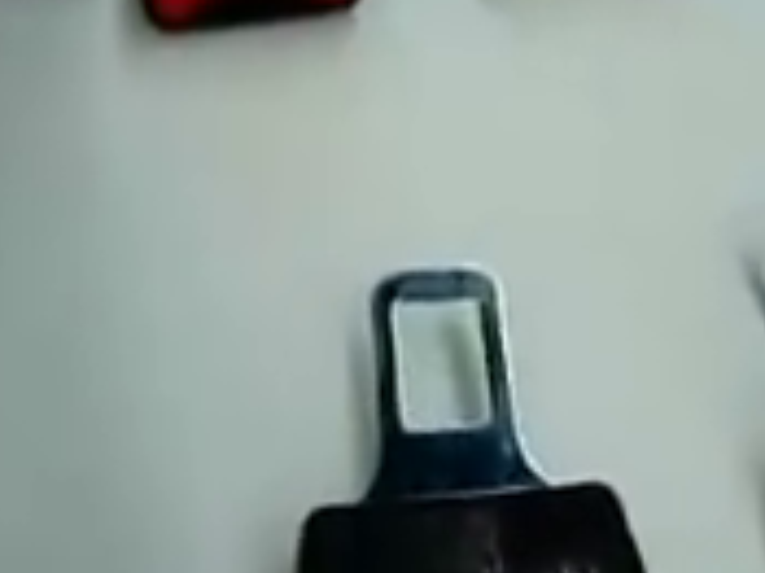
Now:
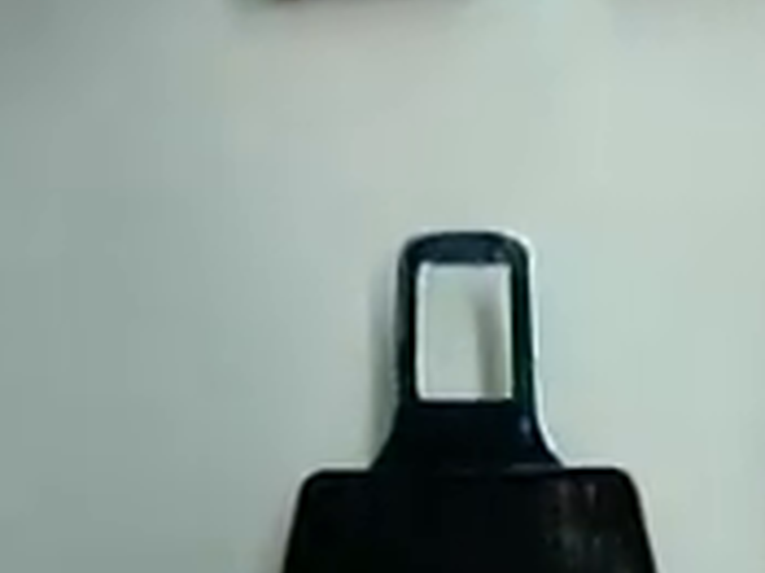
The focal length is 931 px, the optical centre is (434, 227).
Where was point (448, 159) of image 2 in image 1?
[364, 190]
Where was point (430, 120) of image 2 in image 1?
[341, 153]
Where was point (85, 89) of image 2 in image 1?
out of view
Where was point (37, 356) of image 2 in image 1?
out of view
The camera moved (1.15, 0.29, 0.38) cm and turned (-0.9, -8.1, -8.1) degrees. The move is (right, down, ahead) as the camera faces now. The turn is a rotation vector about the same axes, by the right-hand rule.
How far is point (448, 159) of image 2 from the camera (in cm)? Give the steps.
Same point in image 1: (364, 190)
Lens distortion: small
Without the rotation = (364, 190) rotated by (0.9, 8.1, 8.1) degrees = (502, 175)
Parallax in x = 502 − 448 = 54 px
Pixels from centre = 502 − 434 = 68 px
Depth = (focal length × move right − pixels from centre × move ahead) ÷ parallax = (931 × 1.15 − 68 × 0.38) ÷ 54 = (1070.65 − 25.84) ÷ 54 = 1044.81 ÷ 54 = 19.3 cm
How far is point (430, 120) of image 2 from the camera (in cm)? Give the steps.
Same point in image 1: (341, 153)
Lens distortion: small
Without the rotation = (341, 153) rotated by (0.9, 8.1, 8.1) degrees = (485, 135)
Parallax in x = 485 − 430 = 55 px
Pixels from centre = 485 − 434 = 51 px
Depth = (focal length × move right − pixels from centre × move ahead) ÷ parallax = (931 × 1.15 − 51 × 0.38) ÷ 55 = (1070.65 − 19.38) ÷ 55 = 1051.27 ÷ 55 = 19.1 cm
